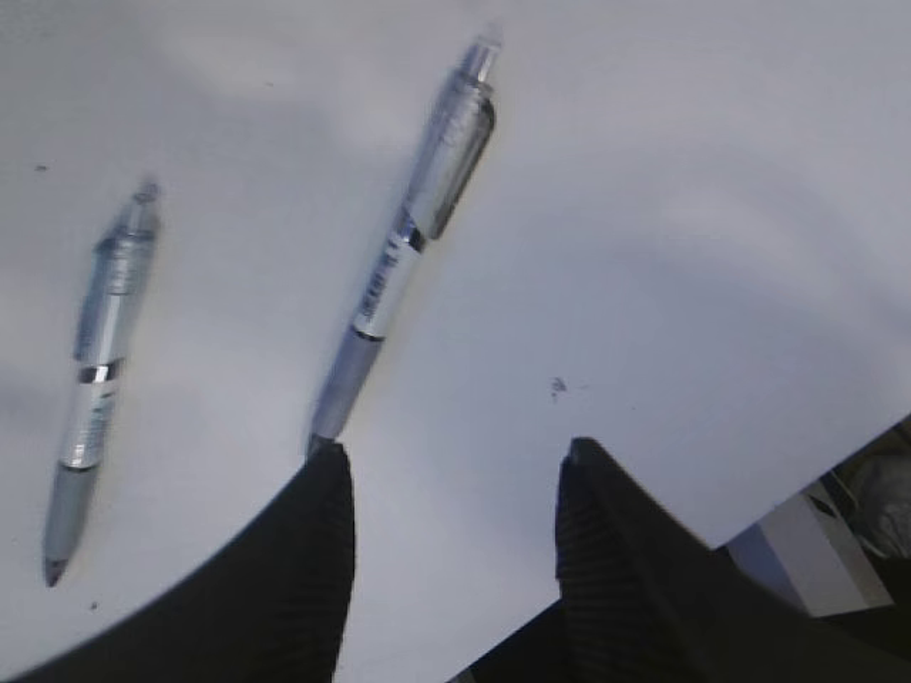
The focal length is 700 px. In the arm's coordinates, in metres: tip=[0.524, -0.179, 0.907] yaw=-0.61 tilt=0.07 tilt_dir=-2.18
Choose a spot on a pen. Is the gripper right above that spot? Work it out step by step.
Pen: pixel (406, 256)
Where the gripper would land: (445, 234)
Error right in the picture ≈ -0.012 m
Error up in the picture ≈ -0.005 m
Picture right, in the arm's axes = (cos(yaw), sin(yaw)) = (cos(-0.61), sin(-0.61)) = (0.820, -0.573)
Picture up, in the arm's axes = (-sin(yaw), cos(yaw)) = (0.573, 0.820)
Move = error right × picture right + error up × picture up = -0.012 × (0.820, -0.573) + (-0.005) × (0.573, 0.820) = (-0.013, 0.003) m
Goal = tip + move = (0.524, -0.179) + (-0.013, 0.003) = (0.511, -0.176) m
Length of the move = √((-0.013)² + 0.003²) = 0.013 m
Lined up (within 0.02 m)? 0.013 < 0.02, so yes
